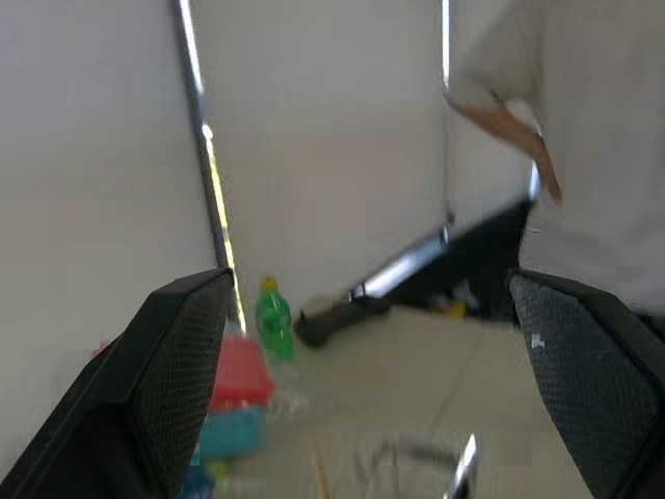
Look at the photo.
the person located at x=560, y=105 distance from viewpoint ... 0.872 m
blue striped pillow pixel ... not in frame
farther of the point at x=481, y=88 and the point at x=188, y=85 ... the point at x=481, y=88
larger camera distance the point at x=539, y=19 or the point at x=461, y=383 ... the point at x=539, y=19
